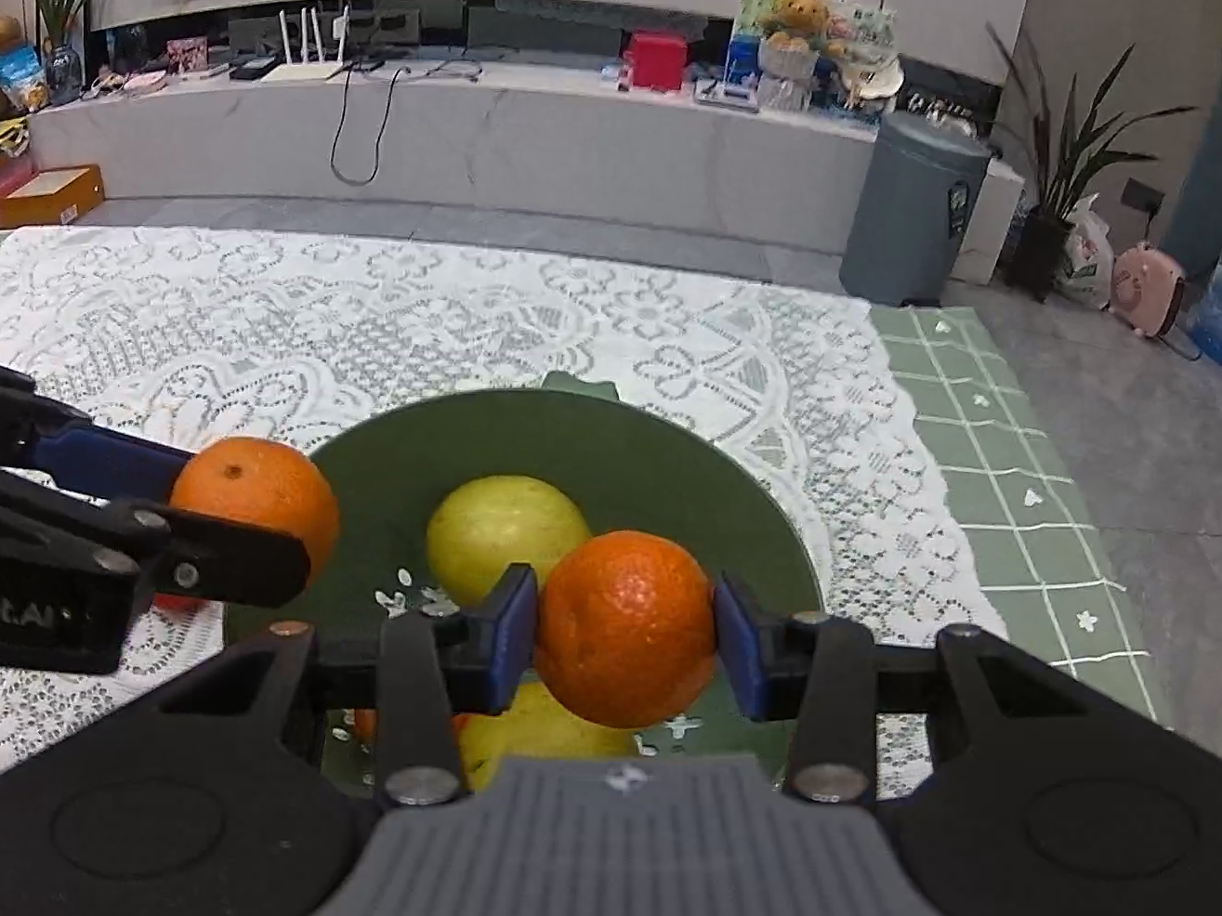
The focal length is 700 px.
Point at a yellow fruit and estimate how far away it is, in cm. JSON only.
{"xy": [491, 525], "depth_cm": 25.8}
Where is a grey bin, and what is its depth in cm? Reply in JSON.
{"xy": [925, 177], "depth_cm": 124.0}
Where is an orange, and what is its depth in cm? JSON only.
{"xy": [625, 638], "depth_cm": 12.7}
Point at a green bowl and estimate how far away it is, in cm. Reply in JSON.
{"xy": [636, 470], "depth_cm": 28.7}
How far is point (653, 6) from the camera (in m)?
1.504
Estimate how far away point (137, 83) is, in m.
1.435
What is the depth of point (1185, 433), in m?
1.246
